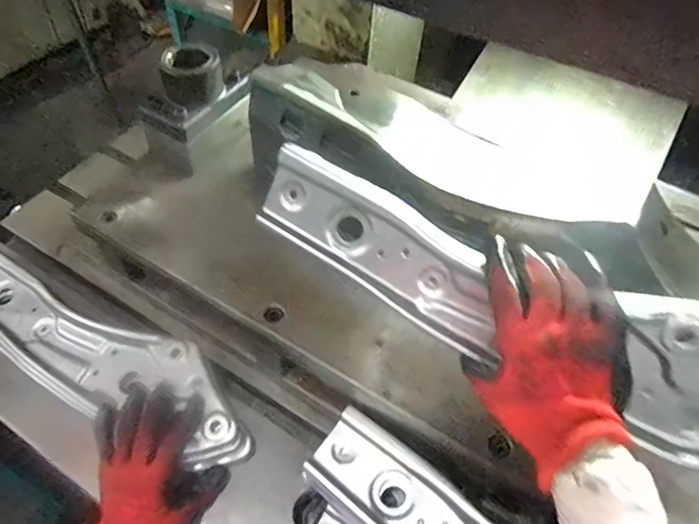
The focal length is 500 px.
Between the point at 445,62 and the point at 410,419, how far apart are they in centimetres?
103.1

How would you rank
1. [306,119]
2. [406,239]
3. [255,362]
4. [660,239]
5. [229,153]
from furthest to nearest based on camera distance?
[229,153] → [255,362] → [306,119] → [660,239] → [406,239]

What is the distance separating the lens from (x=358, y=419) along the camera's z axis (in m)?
0.497

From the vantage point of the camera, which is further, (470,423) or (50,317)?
(50,317)

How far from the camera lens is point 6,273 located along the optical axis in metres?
0.634

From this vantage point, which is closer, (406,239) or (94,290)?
(406,239)

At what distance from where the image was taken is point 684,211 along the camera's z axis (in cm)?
75.5

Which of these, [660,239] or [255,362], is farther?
[255,362]

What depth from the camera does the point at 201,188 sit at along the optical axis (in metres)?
0.595

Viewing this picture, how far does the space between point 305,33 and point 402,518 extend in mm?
855

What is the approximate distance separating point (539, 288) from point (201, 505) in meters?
0.394

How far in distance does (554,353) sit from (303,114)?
335 mm

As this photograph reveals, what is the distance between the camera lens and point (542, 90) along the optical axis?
44.74 inches

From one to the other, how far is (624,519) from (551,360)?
0.096 metres

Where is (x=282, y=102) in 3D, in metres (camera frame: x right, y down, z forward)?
(-0.070, -0.167, 0.515)

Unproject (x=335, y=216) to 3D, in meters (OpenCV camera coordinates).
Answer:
(-0.013, -0.040, 0.434)

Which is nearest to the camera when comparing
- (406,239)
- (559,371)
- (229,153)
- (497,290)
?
(559,371)

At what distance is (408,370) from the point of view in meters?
0.488

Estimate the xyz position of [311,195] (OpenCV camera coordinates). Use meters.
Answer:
(-0.034, -0.058, 0.436)

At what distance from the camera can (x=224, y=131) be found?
0.640 metres

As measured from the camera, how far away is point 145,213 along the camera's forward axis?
0.583 m

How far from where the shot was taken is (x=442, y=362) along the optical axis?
1.576 ft

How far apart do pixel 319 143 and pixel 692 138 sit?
2.931 ft
